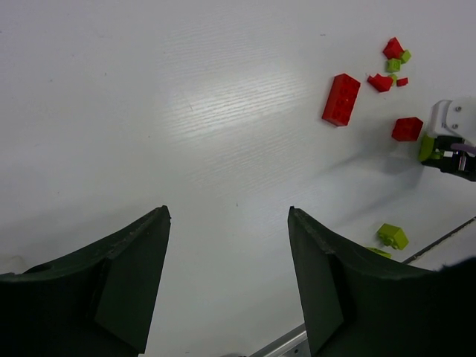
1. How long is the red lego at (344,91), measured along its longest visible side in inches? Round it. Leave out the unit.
3
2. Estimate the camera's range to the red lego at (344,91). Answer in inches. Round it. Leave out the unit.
15
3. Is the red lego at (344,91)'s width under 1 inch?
nope
